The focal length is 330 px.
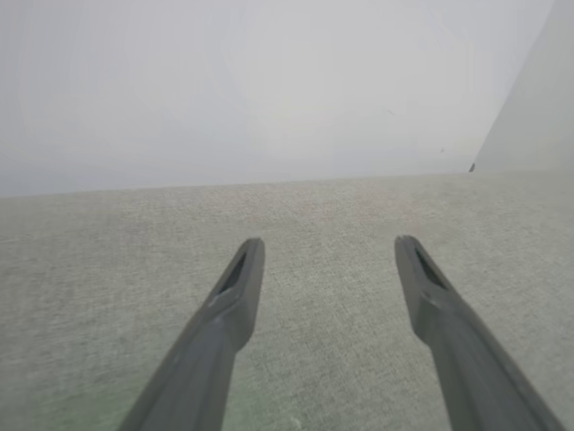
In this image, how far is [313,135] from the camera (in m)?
0.45

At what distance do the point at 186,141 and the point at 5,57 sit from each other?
0.548 feet

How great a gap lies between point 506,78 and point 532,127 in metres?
0.32

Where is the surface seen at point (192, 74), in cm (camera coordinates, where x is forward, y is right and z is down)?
(35.0, -9.9, -14.8)

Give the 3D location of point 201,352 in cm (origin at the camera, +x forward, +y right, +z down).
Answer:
(7.0, -1.7, 2.7)

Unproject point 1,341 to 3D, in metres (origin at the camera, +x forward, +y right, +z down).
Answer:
(0.147, -0.117, 0.052)

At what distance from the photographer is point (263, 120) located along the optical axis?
40.9cm

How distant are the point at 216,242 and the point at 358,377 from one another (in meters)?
0.11

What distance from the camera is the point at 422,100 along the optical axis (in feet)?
1.56

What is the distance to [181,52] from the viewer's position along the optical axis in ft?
1.09

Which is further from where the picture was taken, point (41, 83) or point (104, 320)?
point (41, 83)

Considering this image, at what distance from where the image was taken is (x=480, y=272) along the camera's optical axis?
202mm

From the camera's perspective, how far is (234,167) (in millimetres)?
433

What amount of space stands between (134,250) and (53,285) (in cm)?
3.9

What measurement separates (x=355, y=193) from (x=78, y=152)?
0.29m

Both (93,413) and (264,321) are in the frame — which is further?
(264,321)

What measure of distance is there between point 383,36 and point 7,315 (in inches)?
17.06

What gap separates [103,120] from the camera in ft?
1.15

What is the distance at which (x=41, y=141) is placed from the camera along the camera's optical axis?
34.2 cm

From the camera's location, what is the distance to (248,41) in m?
0.35

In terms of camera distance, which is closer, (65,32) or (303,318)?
(303,318)

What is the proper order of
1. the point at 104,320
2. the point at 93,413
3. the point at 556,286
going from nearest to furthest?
the point at 93,413
the point at 104,320
the point at 556,286

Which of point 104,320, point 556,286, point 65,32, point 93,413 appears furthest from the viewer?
point 65,32
